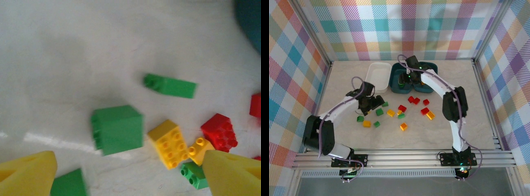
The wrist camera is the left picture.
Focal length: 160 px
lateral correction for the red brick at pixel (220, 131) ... Right
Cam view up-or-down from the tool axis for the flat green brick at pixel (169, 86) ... Up
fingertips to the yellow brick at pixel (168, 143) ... 0.087 metres
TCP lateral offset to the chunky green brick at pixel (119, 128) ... 0.008 metres to the left
